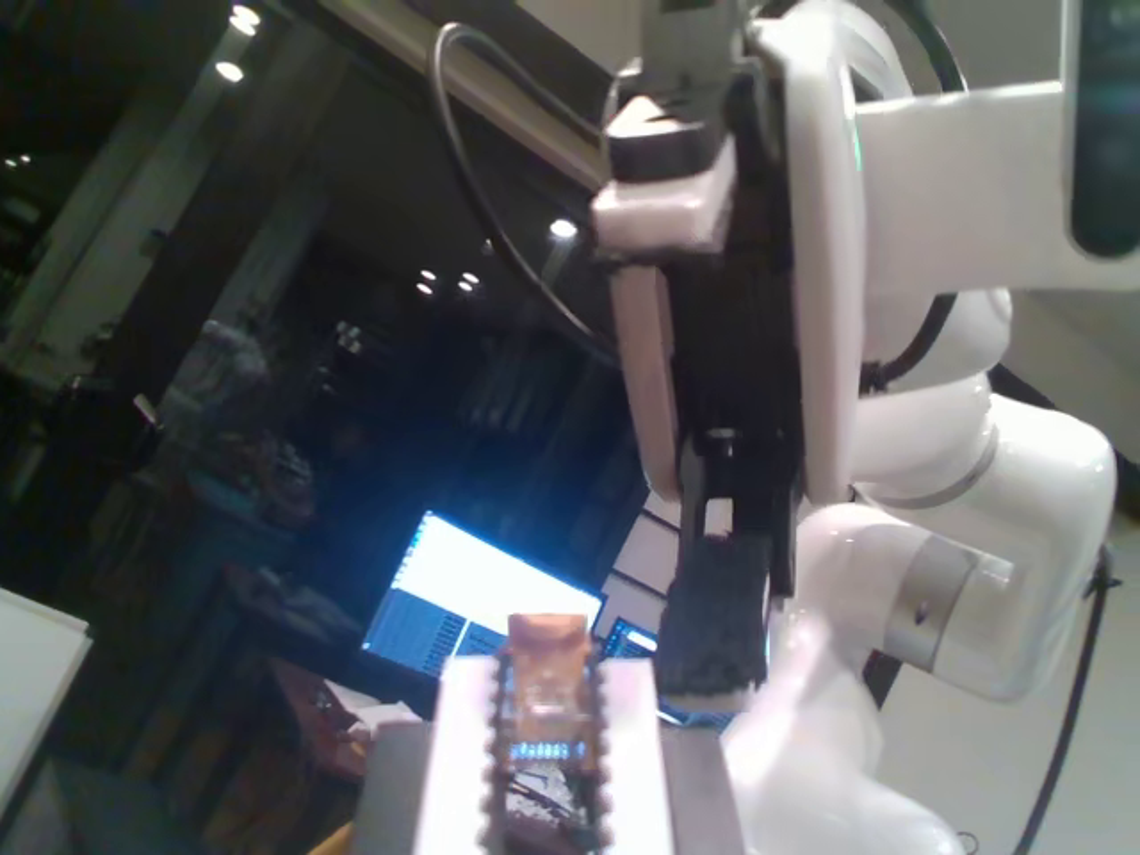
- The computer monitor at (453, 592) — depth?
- The camera is 227.6 centimeters from the computer monitor at (453, 592).
